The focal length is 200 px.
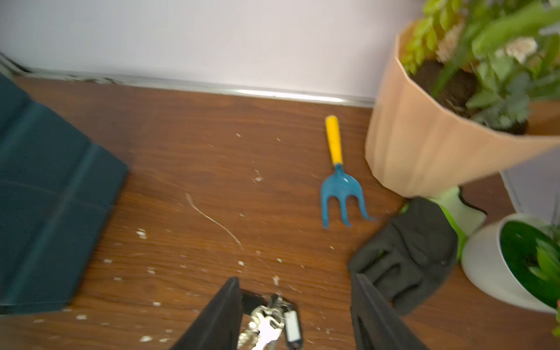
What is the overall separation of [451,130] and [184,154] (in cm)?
42.2

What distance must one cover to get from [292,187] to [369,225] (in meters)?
0.14

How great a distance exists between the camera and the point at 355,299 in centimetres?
7.6

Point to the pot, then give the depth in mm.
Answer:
[424,145], 236 mm

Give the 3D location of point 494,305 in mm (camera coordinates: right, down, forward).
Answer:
(296, 171, 273)

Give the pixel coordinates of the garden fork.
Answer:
(339, 171)

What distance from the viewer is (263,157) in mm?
398

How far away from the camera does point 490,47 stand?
18.2 cm

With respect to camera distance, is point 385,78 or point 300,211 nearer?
point 385,78

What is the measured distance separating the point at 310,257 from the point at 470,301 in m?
0.23

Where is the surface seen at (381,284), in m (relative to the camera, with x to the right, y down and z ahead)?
(0.134, 0.139, 0.267)

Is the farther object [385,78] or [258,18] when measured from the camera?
[258,18]

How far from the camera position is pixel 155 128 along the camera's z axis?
0.43 metres

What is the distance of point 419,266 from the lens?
281 mm

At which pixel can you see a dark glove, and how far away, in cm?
[409,251], 29.1 cm

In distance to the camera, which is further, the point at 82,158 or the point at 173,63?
the point at 173,63

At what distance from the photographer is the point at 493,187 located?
0.36m

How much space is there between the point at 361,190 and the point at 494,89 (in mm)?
204

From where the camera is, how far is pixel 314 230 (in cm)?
32.5

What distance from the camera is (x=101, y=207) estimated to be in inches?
12.17
